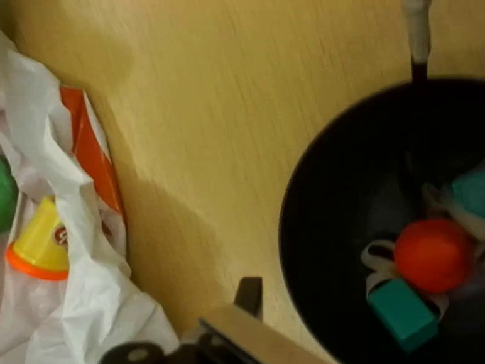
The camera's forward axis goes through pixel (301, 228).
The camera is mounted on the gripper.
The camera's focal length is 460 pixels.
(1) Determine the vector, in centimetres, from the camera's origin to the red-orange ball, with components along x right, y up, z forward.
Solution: [7.8, -1.5, 26.8]
